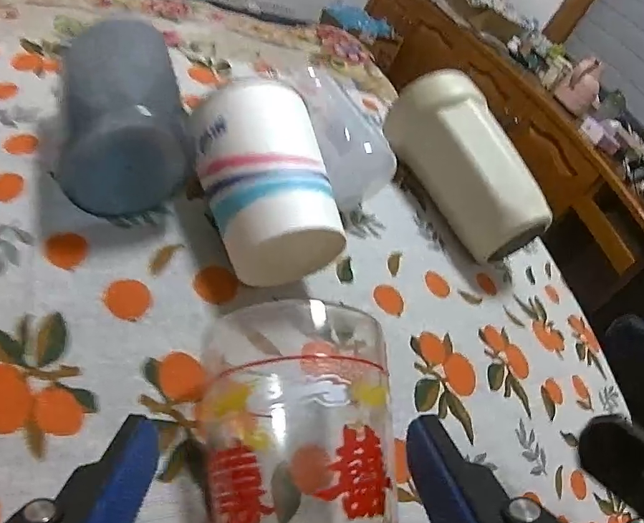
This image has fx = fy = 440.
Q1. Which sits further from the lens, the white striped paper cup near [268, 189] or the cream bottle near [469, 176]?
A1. the cream bottle

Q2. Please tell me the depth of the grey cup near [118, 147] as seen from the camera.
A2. 16.4 centimeters

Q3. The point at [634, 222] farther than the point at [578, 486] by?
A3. 91.9 centimeters

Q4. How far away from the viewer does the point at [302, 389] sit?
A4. 11.4 centimeters

